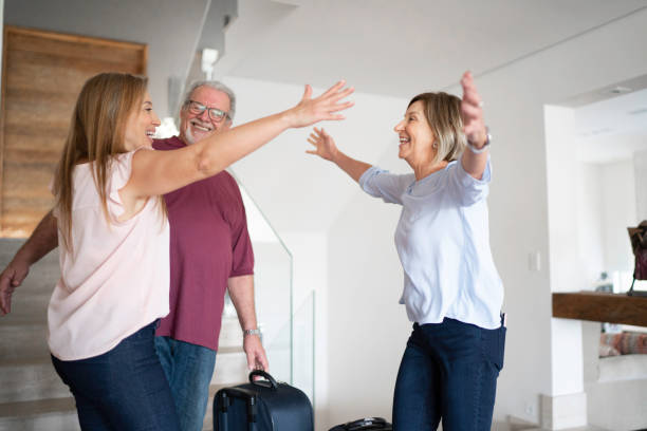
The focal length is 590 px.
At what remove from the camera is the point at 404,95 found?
16.4ft

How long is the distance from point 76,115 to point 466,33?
2.76m

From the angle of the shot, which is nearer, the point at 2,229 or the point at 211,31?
the point at 211,31

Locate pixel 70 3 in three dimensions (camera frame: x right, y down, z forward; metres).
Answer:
(-2.31, -1.94, 5.43)

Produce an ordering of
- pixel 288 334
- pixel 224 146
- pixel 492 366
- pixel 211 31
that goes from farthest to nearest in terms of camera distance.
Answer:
pixel 211 31
pixel 288 334
pixel 492 366
pixel 224 146

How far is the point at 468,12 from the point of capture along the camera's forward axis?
10.6 feet

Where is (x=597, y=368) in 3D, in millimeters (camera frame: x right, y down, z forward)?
(1838, 1023, 3980)

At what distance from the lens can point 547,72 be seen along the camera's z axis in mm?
3857

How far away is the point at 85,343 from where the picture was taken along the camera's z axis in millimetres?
1184

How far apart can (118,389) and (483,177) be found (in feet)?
2.95

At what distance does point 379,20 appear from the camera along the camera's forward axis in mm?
3328

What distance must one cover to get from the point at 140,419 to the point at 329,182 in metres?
4.31

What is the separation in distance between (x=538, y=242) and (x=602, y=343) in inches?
42.5

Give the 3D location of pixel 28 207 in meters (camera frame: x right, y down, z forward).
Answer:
(-2.58, -0.07, 5.19)

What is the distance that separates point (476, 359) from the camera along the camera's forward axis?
4.97ft

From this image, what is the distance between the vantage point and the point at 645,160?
743 centimetres

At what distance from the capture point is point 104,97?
1.31 meters

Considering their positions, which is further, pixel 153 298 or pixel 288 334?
pixel 288 334

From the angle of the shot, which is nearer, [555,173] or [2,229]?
[555,173]

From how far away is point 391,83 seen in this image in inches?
182

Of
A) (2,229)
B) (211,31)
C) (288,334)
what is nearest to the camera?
(288,334)

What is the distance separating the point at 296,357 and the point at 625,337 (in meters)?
2.57

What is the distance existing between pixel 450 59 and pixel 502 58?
0.35 m
